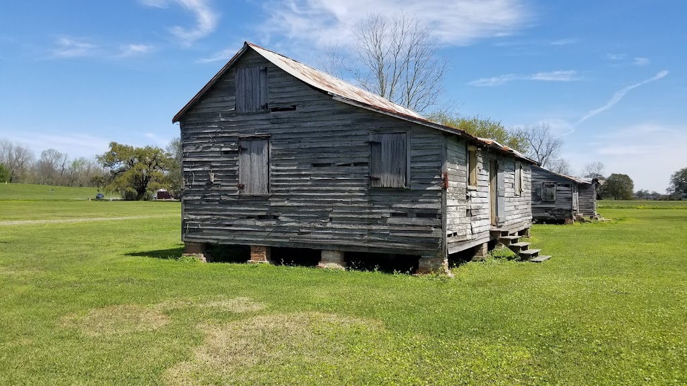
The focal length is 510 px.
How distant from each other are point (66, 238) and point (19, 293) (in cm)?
1282

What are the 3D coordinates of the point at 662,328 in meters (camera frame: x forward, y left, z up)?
(7.78, -4.89, -2.07)

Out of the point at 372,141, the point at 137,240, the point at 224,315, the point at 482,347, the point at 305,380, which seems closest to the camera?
the point at 305,380

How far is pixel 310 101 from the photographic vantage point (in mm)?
13953

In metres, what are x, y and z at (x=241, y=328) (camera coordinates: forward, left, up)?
(7.85, 1.57, -2.09)

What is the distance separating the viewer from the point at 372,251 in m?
13.2

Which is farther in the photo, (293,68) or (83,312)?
(293,68)

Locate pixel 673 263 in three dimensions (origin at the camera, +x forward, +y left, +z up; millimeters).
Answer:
(14719, -9588, -2054)

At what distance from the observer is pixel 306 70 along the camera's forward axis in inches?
635

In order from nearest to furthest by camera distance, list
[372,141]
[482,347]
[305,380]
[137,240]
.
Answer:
[305,380], [482,347], [372,141], [137,240]

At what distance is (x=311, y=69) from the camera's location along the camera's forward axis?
16.9 metres

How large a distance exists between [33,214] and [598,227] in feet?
138

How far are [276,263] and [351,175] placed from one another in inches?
155

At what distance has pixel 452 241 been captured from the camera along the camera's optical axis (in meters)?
13.2

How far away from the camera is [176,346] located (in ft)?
22.7

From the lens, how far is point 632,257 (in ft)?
53.1

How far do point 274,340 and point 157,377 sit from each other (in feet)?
5.82

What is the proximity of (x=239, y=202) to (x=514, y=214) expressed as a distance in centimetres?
1176

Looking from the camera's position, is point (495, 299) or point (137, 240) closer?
point (495, 299)

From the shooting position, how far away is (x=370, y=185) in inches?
520

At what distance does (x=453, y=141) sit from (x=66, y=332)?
9720mm

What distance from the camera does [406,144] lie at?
1285 centimetres

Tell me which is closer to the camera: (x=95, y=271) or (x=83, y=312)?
(x=83, y=312)
